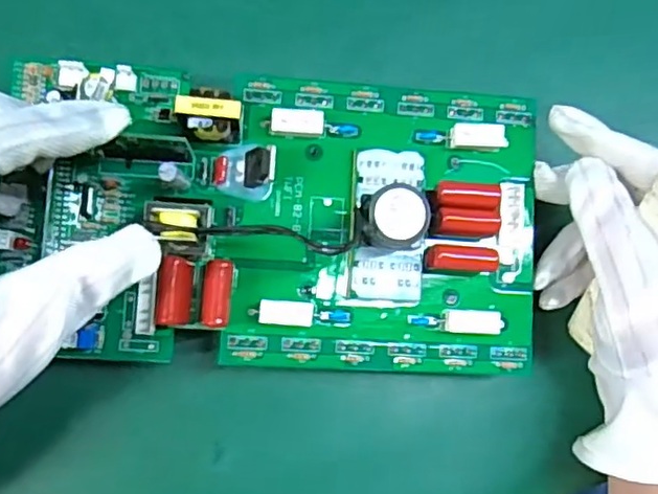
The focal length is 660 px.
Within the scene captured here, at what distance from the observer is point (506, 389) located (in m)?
0.318

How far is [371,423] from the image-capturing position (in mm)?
306

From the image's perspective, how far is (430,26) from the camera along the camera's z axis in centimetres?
33.5

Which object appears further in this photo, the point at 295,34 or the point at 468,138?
the point at 295,34

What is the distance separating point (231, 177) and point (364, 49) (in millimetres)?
101

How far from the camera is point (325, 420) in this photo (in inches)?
11.95

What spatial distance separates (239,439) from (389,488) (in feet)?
0.242

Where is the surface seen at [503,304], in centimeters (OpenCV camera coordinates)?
(7.8, 2.5, 29.1)

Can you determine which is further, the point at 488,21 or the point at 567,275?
the point at 488,21

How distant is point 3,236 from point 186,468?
0.128m

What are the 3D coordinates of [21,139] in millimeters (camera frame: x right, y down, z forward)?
(-97, -34, 210)

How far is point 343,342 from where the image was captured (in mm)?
283

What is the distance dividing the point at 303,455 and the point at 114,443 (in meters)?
0.086

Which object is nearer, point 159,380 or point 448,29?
point 159,380

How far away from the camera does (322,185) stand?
0.953 feet

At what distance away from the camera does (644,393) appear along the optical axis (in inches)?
10.35

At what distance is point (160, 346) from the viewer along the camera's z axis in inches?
10.86

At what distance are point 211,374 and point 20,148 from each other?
0.136 meters

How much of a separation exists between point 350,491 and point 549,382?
0.110 m

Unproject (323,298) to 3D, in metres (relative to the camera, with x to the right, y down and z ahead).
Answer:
(-0.002, 0.022, 0.284)

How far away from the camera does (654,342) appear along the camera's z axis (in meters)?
0.256
